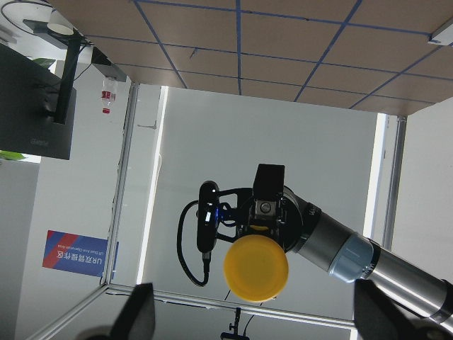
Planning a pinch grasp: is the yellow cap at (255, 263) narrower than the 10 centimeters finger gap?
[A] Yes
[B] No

[A] Yes

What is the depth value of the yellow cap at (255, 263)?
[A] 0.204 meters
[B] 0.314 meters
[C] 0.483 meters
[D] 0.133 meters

[A] 0.204 meters

